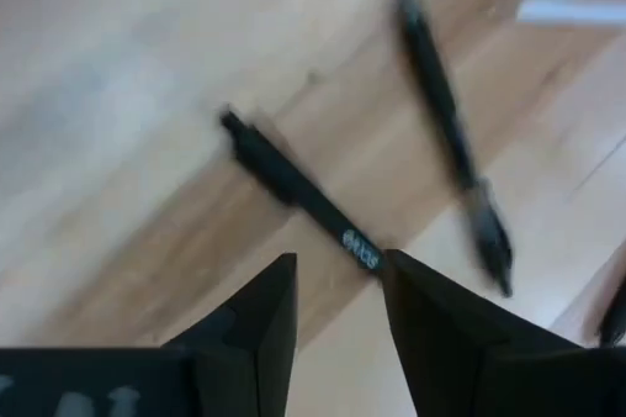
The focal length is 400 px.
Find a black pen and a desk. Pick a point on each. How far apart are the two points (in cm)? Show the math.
Black pen: pixel (306, 195), depth ≈ 15.1 cm
Desk: pixel (53, 121), depth ≈ 13.0 cm
Offset across the image ≈ 8.6 cm
Depth offset = 15.1 − 13.0 = 2.1 cm
Straight-line distance = √(offset across the image² + depth offset²) = √(8.6² + 2.1²) = 8.9 cm
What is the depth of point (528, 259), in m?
0.191
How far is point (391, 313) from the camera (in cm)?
9.8
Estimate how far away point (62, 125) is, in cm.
13.1
